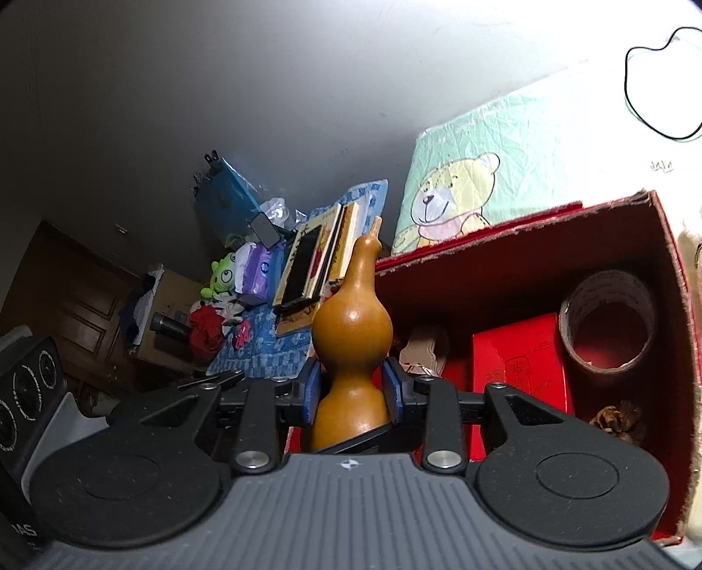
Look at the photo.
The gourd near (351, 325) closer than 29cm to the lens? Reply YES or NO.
YES

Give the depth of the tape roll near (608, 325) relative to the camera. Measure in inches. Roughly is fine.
about 8in

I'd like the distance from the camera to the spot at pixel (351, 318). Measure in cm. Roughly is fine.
about 13cm

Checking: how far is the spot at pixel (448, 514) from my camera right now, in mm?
about 41mm

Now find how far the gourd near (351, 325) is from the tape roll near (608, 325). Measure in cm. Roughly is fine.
about 23cm

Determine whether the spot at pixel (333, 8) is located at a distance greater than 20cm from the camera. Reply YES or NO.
YES

